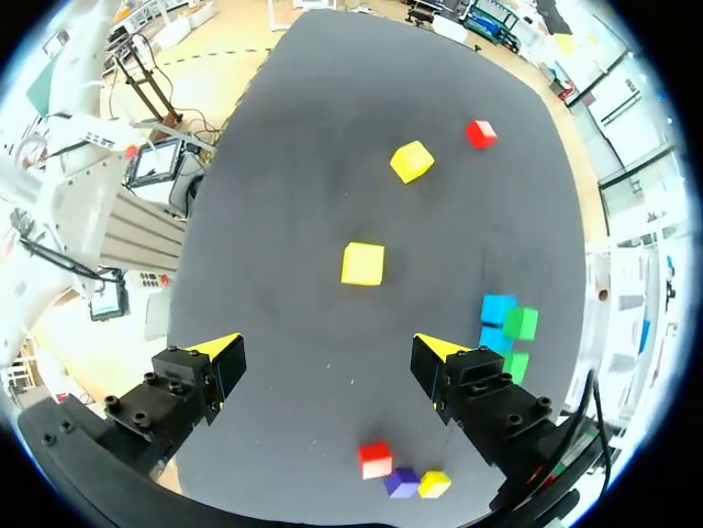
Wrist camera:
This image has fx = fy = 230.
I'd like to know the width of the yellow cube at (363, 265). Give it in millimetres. About 33 mm, judging by the image.
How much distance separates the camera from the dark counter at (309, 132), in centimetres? 23.3 cm, roughly.
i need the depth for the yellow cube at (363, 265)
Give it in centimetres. Close to 18.5 cm.
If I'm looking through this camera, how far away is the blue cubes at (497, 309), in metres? Looks like 0.200 m.
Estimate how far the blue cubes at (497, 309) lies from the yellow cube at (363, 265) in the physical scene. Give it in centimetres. Just about 15.8 cm.
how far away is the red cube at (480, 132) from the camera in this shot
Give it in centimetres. The depth is 23.6 cm.
